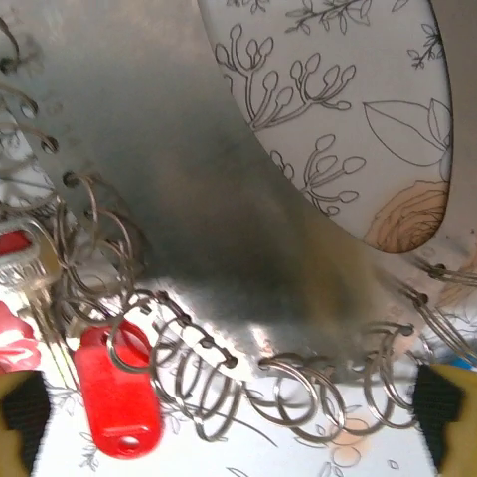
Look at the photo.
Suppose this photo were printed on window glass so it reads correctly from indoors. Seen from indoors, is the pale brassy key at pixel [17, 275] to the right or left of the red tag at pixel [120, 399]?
left
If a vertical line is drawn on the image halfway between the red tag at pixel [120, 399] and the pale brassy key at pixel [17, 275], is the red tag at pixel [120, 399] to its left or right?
right
